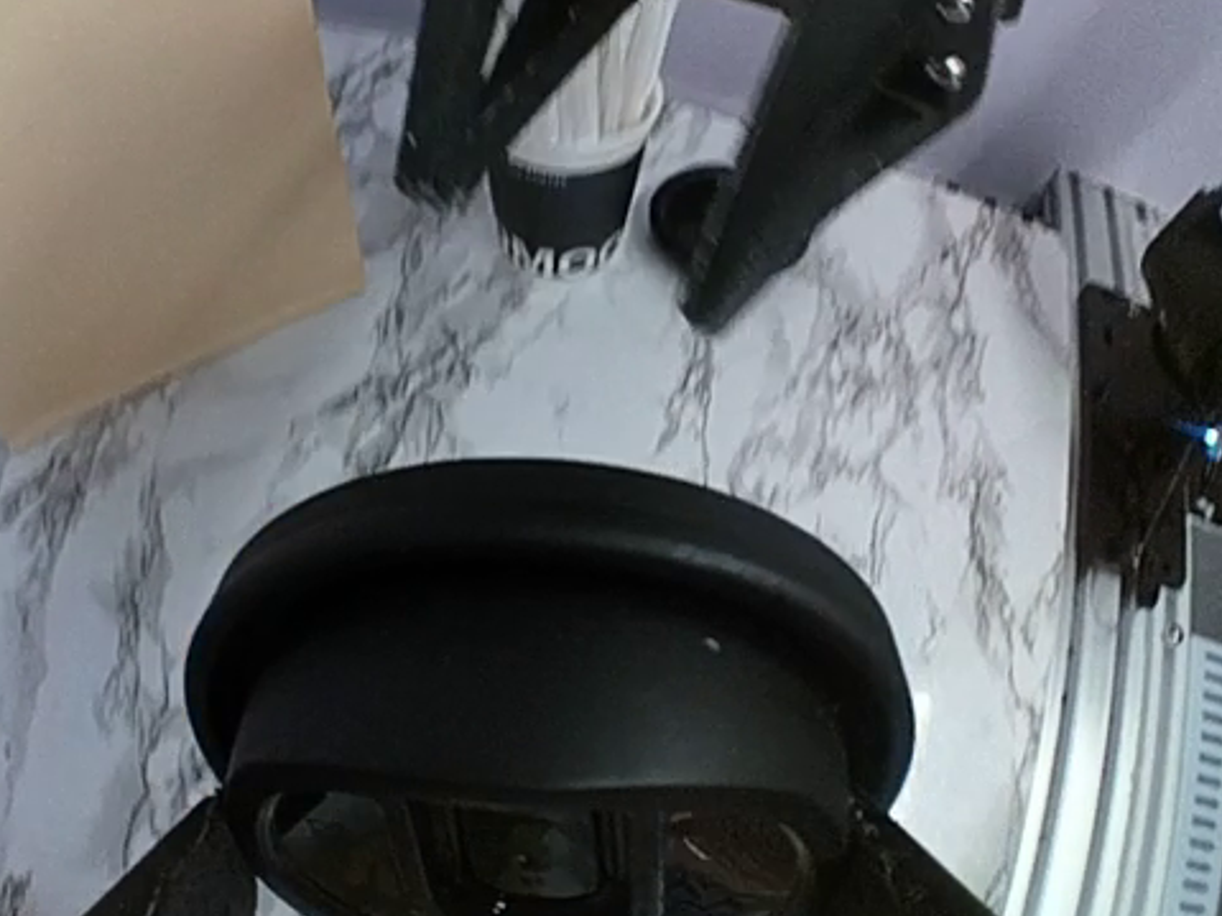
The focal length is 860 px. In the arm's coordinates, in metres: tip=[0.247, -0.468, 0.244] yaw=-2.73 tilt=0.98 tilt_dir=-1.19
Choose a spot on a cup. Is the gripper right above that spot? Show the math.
Cup: pixel (562, 195)
Going straight down, the gripper lands at: (532, 846)
Error right in the image ≈ 0.024 m
Error up in the image ≈ 0.287 m
Image right, in the arm's axes = (cos(yaw), sin(yaw)) = (cos(-2.73), sin(-2.73)) = (-0.916, -0.400)
Image up, in the arm's axes = (-sin(yaw), cos(yaw)) = (0.400, -0.916)
Move = error right × image right + error up × image up = 0.024 × (-0.916, -0.400) + 0.287 × (0.400, -0.916) = (0.093, -0.272) m
New position = tip + move = (0.247, -0.468) + (0.093, -0.272) = (0.340, -0.740) m
Length of the move = √(0.093² + (-0.272)²) = 0.287 m
Lined up (within 0.02 m)? 0.287 ≥ 0.02, so no
